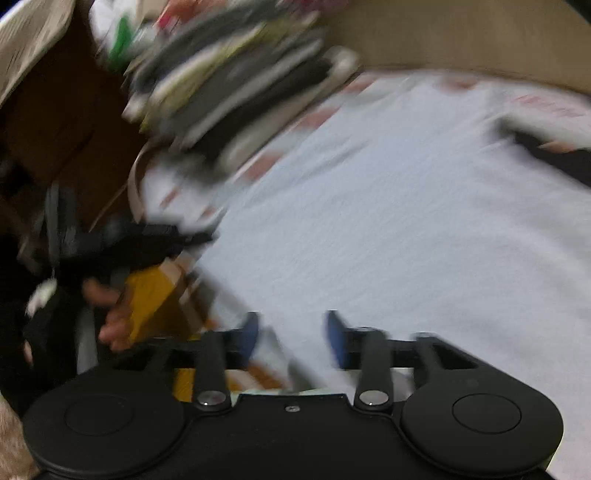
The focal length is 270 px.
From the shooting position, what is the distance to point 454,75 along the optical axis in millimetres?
317

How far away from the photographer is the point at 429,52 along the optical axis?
317 millimetres

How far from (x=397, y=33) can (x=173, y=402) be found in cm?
53.7

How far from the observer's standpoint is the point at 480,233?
18.7cm

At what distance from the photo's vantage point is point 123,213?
2.283 ft

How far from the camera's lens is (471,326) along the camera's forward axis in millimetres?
152

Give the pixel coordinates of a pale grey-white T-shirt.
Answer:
(388, 229)

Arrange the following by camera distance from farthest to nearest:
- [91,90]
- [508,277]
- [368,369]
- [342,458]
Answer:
[91,90] > [508,277] > [368,369] > [342,458]

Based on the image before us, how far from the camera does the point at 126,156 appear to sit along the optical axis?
668mm

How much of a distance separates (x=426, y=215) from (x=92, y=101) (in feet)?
2.772

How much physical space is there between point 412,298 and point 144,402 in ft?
0.594

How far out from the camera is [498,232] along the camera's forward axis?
0.587 feet

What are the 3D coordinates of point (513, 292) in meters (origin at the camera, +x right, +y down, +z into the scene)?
(0.158, 0.023, 0.148)

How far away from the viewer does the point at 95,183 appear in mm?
631

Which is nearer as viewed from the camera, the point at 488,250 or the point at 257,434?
the point at 257,434

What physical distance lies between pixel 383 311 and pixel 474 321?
0.067m

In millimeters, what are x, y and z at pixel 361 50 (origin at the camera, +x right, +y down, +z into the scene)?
(134, -402, 406)

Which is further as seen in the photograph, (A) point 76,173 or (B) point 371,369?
(A) point 76,173
